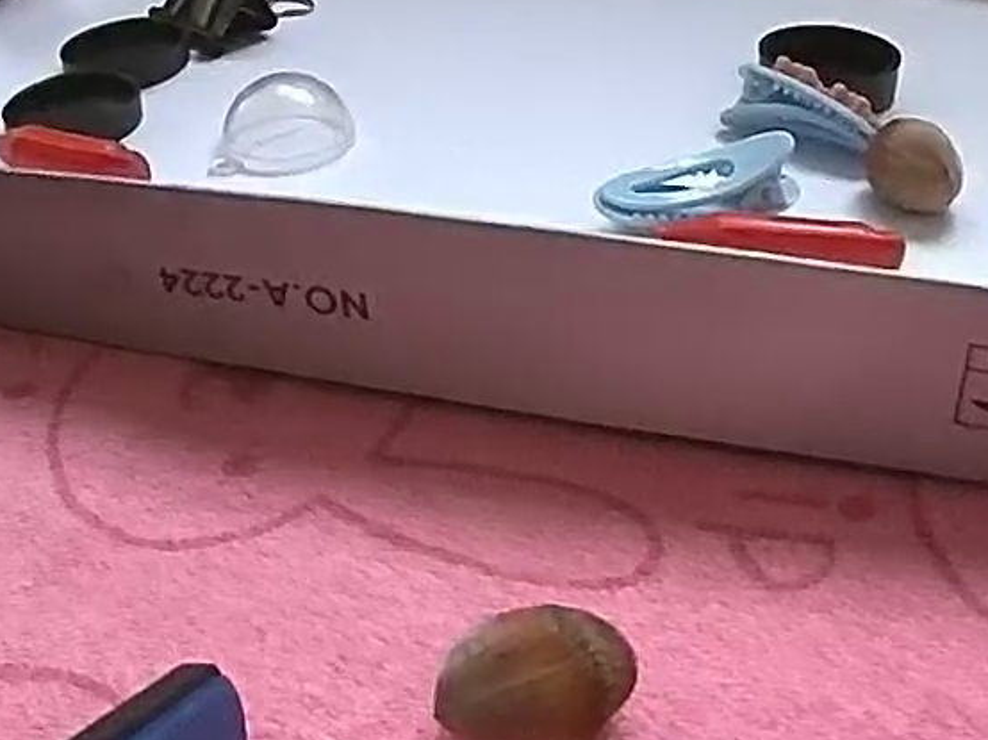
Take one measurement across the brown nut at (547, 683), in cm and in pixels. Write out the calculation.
Physical size ~ 2.4 cm
Opposite edges: (436, 683), (635, 683)
Size in pixels = 635 - 436 = 199 px
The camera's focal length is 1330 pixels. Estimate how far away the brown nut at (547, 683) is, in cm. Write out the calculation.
Depth = focal length * physical size / size in pixels = 1330 * 2.4 / 199 = 16.0 cm
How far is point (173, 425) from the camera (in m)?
0.20
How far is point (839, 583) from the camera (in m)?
0.18
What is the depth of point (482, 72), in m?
0.31
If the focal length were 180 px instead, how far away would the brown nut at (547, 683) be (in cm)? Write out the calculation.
Depth = focal length * physical size / size in pixels = 180 * 2.4 / 199 = 2.2 cm
